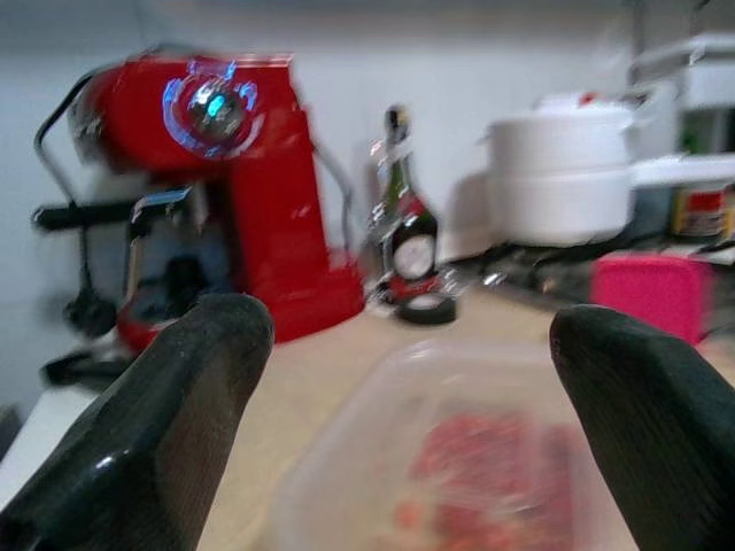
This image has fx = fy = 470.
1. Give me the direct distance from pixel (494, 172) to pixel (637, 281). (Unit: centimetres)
37.7 cm
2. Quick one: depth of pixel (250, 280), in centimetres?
48.3 cm
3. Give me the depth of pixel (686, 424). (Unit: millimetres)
60 mm
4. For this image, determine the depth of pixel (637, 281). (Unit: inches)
12.8 in
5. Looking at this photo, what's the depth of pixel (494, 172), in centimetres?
66.9 cm
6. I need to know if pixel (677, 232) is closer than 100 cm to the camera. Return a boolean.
true
